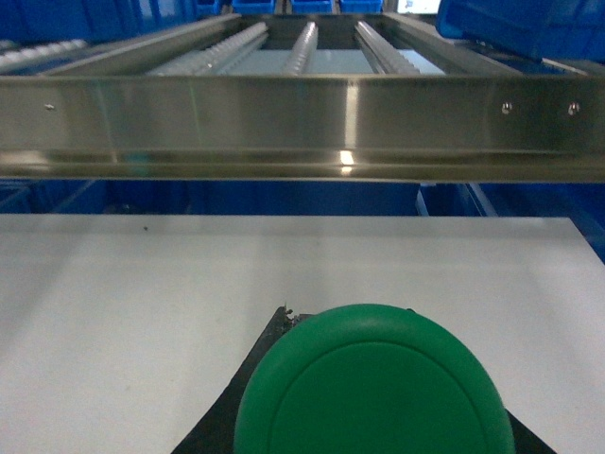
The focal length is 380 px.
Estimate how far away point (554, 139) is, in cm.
34.8
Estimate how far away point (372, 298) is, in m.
0.37
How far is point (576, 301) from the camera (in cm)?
37.4
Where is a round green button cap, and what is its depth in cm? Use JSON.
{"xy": [366, 378], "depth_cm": 6.1}
